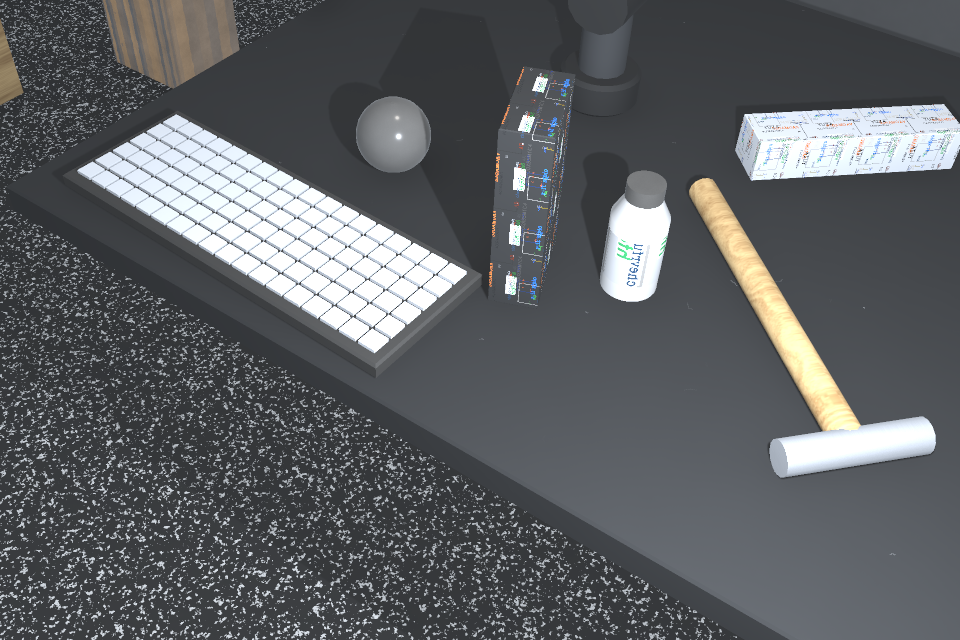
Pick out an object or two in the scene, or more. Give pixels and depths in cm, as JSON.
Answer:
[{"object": "hammer", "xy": [805, 365], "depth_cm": 75.5}, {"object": "ball", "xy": [393, 134], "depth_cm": 88.9}]

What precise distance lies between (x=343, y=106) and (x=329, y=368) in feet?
1.13

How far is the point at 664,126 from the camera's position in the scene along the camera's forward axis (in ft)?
3.30

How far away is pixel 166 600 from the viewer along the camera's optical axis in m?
1.47

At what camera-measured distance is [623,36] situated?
3.181 feet

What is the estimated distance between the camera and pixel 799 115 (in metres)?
0.95

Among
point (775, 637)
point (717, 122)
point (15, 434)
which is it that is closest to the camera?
point (775, 637)

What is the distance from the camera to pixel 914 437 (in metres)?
0.71

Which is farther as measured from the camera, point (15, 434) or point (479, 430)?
point (15, 434)

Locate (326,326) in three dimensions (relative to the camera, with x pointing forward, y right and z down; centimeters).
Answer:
(77.8, -11.5, 0.5)

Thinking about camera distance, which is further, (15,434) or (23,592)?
(15,434)

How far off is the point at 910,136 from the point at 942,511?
1.276ft

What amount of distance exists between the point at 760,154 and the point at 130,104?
1777mm

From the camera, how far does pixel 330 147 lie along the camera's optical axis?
3.152ft

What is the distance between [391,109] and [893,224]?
1.481 ft

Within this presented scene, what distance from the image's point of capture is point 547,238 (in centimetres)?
79.1

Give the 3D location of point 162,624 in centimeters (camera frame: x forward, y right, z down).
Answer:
(144.3, -44.2, 42.4)

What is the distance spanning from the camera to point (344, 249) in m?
0.84
